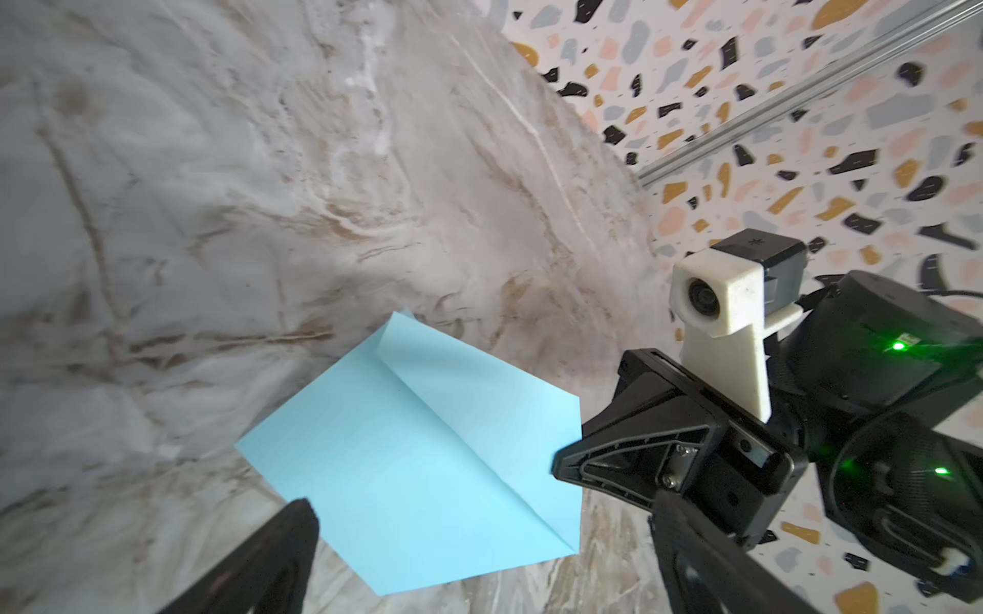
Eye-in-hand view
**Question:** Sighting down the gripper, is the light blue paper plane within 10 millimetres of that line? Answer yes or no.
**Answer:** No

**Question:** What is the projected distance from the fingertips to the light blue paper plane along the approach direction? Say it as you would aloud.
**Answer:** Forty-one millimetres

